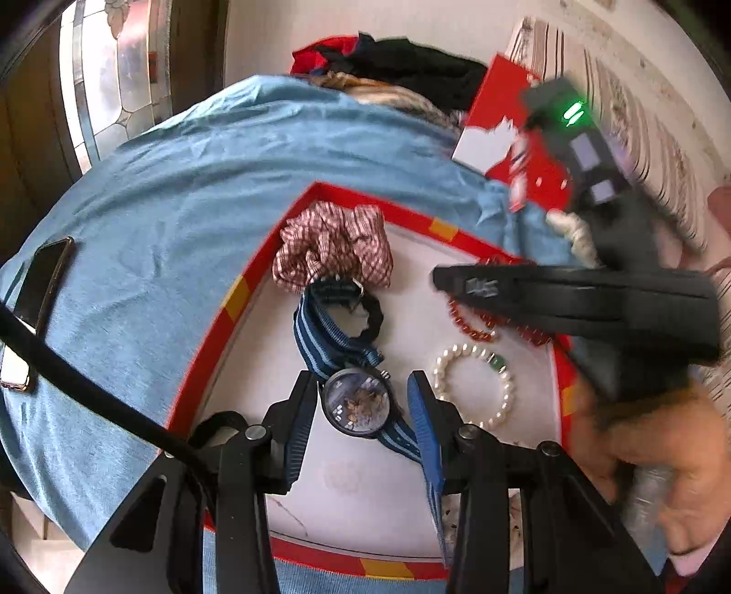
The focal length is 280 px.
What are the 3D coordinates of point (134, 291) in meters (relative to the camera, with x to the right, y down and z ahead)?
(-0.177, -0.011, 0.163)

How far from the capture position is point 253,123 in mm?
351

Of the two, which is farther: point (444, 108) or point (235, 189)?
point (444, 108)

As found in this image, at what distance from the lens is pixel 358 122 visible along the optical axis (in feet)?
1.320

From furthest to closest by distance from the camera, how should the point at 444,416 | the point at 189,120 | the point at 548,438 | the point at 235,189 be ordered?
the point at 189,120
the point at 235,189
the point at 548,438
the point at 444,416

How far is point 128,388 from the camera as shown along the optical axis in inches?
5.03

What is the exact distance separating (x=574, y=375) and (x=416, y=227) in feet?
0.642

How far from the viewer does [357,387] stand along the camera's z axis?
137 millimetres

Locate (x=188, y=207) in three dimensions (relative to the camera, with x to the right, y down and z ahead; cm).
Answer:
(-16.9, -9.6, 22.3)

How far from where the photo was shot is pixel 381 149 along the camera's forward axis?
36.9 centimetres

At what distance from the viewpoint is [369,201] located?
0.783ft

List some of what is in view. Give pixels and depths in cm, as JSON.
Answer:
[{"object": "light watch", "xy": [359, 405], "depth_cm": 13.6}]

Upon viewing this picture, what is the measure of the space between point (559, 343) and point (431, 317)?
0.132 metres

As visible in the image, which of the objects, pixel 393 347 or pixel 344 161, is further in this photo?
pixel 344 161

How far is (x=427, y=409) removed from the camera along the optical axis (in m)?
0.091

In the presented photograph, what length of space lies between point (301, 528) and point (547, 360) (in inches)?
9.32

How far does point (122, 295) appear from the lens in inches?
6.23

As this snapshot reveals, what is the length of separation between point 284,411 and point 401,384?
3.95 inches
